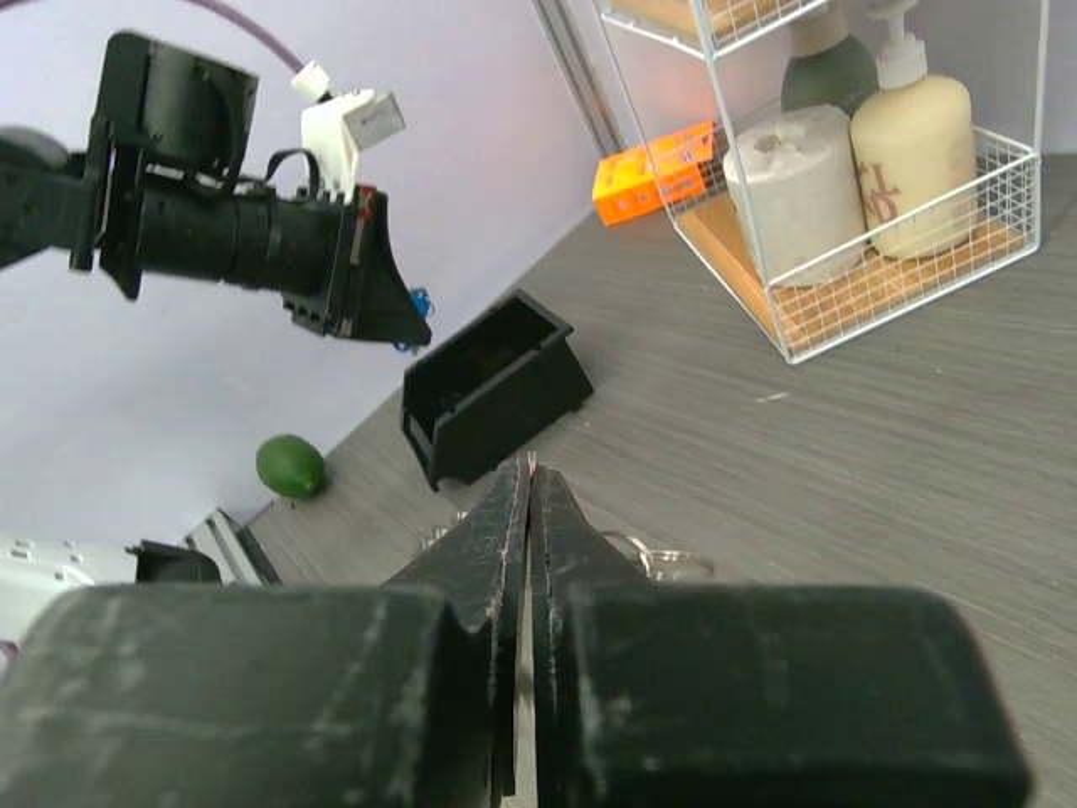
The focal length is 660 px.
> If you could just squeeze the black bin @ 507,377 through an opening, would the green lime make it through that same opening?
yes
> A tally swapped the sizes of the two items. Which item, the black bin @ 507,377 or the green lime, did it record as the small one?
the black bin
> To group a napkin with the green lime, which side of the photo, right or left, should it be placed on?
left
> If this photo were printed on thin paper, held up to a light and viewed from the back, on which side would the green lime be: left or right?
right
